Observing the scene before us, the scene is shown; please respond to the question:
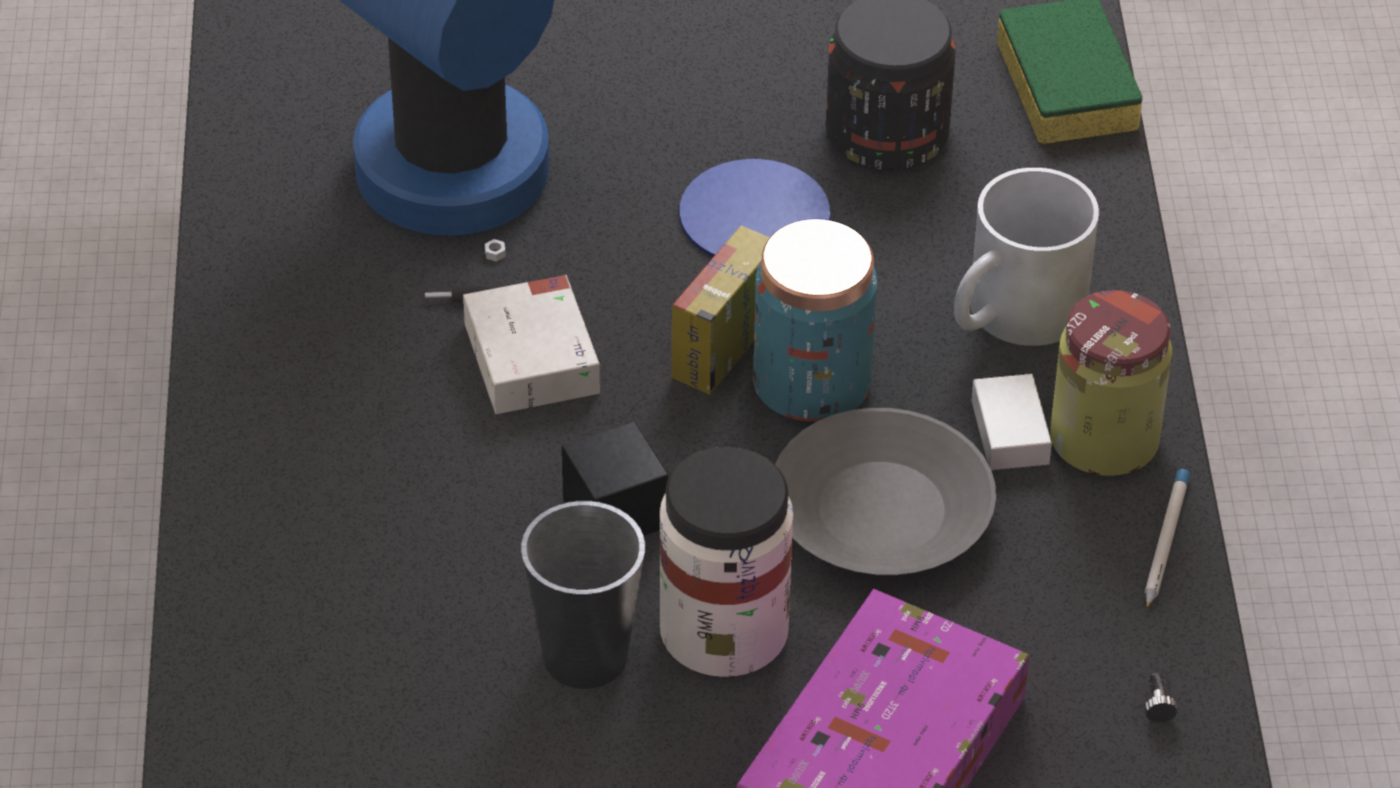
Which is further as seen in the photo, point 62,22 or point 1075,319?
point 62,22

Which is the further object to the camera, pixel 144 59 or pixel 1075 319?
pixel 144 59

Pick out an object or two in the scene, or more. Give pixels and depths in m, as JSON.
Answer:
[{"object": "nut", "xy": [495, 246], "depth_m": 2.523}, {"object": "box", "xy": [717, 313], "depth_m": 2.390}]

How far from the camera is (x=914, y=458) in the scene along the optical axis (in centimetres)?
238.7

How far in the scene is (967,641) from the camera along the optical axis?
2.238 meters

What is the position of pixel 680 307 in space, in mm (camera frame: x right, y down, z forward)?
(-12, -55, 2393)

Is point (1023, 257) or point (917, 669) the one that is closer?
point (917, 669)

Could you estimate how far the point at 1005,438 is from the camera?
93.73 inches

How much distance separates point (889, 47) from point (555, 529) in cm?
47.6

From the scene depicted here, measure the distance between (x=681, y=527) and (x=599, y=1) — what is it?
2.066 feet

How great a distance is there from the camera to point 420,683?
2.266 m

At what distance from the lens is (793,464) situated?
236.9cm

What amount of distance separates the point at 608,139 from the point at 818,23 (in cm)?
19.3

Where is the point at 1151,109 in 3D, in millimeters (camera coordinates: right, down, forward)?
(426, -268, 3554)

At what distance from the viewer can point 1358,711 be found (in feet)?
10.016

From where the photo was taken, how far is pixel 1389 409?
328.7 cm

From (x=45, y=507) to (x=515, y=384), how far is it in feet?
2.978

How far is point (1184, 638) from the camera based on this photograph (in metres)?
2.296
